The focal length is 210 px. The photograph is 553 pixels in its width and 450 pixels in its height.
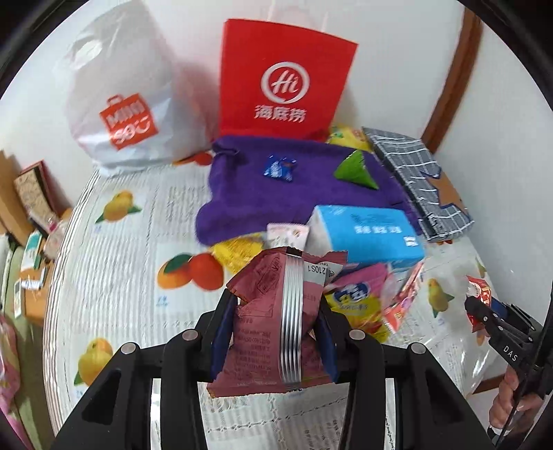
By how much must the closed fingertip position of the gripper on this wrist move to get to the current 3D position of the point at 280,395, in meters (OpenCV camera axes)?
(0.008, 0.118, 0.039)

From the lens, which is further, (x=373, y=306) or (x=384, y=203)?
(x=384, y=203)

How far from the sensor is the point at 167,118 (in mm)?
268

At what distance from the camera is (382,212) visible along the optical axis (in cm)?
26.8

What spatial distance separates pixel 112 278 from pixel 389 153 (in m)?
0.562

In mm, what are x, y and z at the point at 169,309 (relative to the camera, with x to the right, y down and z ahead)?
(-114, 77, 207)

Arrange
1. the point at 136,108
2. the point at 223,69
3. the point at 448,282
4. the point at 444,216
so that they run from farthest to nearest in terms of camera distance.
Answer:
the point at 444,216 > the point at 448,282 > the point at 223,69 > the point at 136,108

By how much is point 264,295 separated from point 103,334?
21.8 centimetres

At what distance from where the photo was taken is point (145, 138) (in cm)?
27.9

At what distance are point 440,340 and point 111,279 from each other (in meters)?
0.472

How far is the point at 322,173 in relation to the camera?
393mm

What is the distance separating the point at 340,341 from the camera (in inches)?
2.84

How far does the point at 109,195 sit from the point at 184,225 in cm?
17.5

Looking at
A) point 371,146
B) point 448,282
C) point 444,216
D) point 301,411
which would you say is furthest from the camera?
point 371,146

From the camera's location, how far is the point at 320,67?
0.275 m

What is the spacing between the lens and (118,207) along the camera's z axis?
275 mm

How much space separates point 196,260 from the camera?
25.0 centimetres

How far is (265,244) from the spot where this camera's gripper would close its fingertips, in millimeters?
152

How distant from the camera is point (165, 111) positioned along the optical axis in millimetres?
256

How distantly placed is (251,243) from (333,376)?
170mm

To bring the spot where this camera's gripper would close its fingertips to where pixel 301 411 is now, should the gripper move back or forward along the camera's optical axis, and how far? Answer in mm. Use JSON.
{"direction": "forward", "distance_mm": 31}

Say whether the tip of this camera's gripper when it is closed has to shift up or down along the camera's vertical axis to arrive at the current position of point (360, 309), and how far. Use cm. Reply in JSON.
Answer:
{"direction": "down", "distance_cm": 2.9}

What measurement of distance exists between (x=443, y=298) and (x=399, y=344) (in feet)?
0.476

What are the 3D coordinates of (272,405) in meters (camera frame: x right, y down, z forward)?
(0.000, 0.162, 0.162)

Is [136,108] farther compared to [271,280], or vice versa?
[136,108]

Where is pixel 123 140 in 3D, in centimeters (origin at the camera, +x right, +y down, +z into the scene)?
(-25.0, -16.8, 26.3)
